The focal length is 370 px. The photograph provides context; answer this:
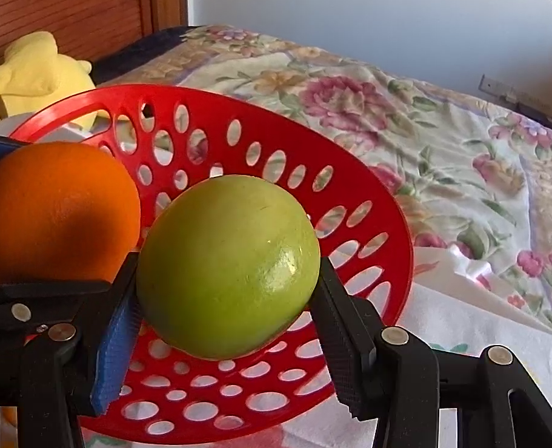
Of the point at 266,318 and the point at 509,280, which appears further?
the point at 509,280

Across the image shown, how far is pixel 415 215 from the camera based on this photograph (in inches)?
28.18

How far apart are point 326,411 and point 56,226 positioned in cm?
18.3

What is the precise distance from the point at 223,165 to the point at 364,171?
10.8cm

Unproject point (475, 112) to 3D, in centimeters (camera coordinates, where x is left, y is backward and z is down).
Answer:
(-63.2, -100.2, -31.3)

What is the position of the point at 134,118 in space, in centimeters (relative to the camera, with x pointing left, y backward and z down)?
(10.4, -25.2, -7.7)

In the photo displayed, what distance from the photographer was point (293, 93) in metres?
0.99

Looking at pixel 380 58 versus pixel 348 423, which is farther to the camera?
pixel 380 58

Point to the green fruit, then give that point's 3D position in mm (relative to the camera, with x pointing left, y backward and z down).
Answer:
(228, 266), at (11, -85, 10)

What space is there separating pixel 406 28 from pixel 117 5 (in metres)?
1.41

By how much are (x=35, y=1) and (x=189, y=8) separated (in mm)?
1592

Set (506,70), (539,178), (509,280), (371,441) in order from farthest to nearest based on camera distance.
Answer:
(506,70), (539,178), (509,280), (371,441)

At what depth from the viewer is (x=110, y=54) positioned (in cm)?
97.5

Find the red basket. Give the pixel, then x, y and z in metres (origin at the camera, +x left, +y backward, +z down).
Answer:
(382, 229), at (-0.059, -0.200, 0.004)

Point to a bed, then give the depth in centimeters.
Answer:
(389, 126), 93.1 centimeters

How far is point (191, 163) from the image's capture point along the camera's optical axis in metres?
0.28

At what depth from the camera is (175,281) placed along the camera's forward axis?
85 mm

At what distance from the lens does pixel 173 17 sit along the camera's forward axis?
6.312 ft

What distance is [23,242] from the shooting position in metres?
0.12

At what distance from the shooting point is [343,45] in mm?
1840
